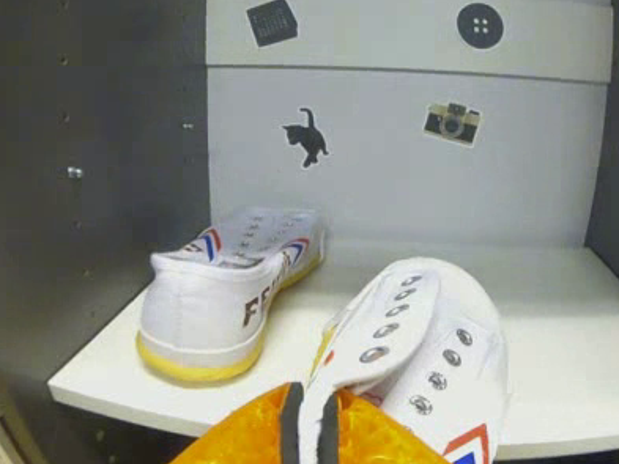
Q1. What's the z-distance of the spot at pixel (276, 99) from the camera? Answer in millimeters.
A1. 406 millimeters

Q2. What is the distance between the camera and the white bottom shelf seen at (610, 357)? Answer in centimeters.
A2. 24.3 centimeters

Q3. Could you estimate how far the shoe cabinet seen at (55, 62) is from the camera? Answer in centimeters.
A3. 21.7 centimeters

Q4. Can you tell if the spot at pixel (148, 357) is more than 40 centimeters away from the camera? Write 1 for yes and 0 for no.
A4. 0

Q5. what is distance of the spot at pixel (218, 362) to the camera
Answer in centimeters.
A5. 23.0 centimeters

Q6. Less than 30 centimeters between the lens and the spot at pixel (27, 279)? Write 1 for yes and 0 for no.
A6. 1

